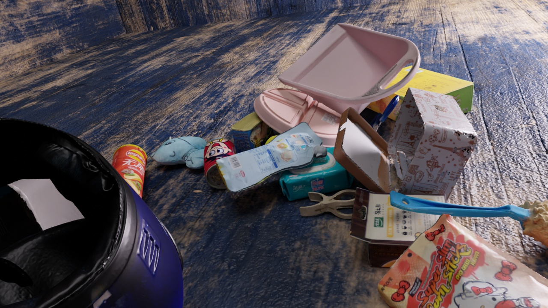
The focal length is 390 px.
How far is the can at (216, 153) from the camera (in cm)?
77.1
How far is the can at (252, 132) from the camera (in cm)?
83.8
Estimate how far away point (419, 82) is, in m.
0.884
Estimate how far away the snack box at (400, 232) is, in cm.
53.9
